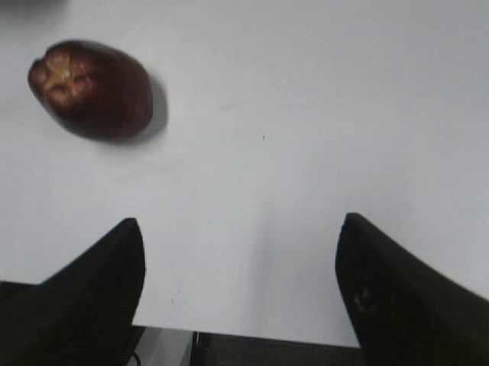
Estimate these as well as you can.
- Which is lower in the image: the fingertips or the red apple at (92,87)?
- The fingertips
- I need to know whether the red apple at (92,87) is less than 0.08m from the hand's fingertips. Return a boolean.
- False
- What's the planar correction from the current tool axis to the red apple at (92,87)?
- 0.094m to the left / 0.021m up
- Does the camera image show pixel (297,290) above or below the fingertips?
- Below
